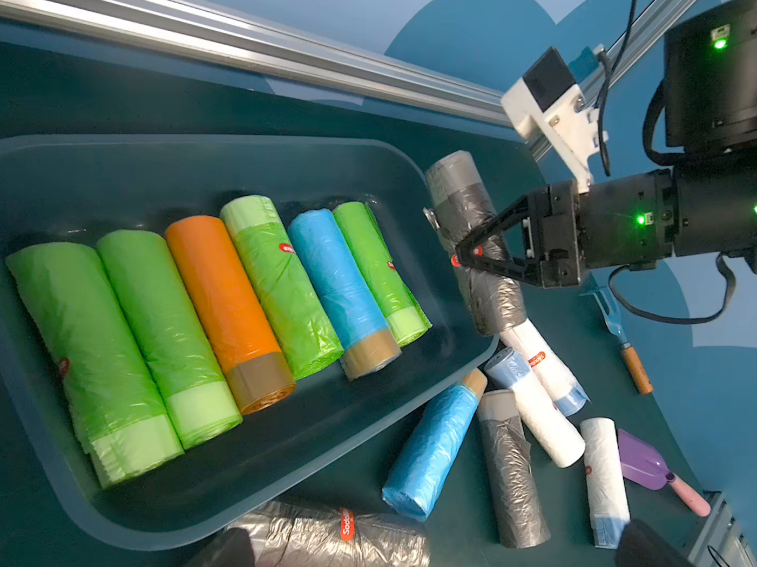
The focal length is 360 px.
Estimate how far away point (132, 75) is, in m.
0.332
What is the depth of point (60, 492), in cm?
17.2
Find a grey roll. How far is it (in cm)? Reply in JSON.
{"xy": [523, 530], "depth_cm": 35.2}
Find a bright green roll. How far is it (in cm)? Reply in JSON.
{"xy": [307, 338], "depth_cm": 28.0}
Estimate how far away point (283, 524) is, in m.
0.237
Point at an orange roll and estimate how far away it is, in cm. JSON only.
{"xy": [239, 332], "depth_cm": 26.3}
